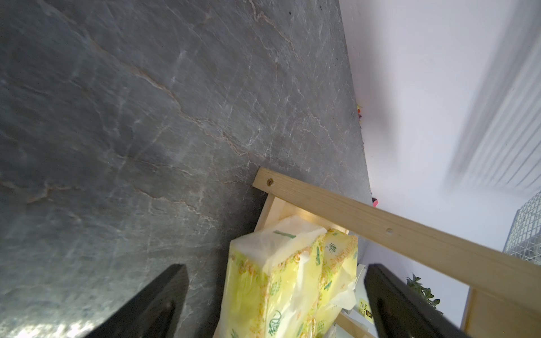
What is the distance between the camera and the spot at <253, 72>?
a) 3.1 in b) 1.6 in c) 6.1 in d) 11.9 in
c
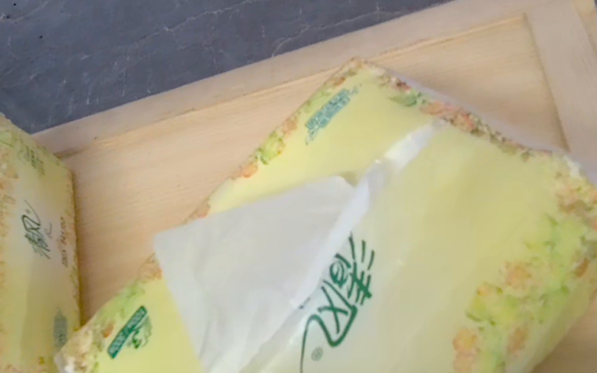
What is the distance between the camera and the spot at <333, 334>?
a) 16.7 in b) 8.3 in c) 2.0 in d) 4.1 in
d
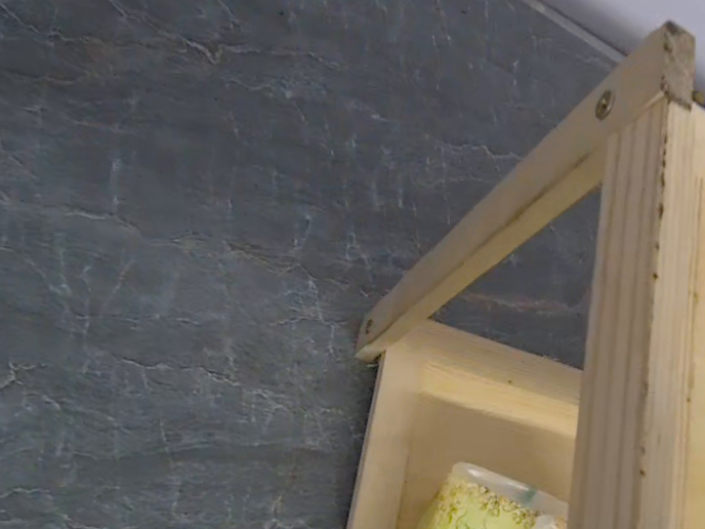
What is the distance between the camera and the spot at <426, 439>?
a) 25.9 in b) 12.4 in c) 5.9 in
b
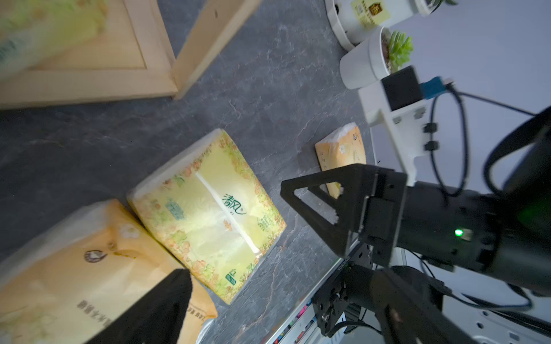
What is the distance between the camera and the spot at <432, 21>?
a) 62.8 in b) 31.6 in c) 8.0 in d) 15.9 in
d
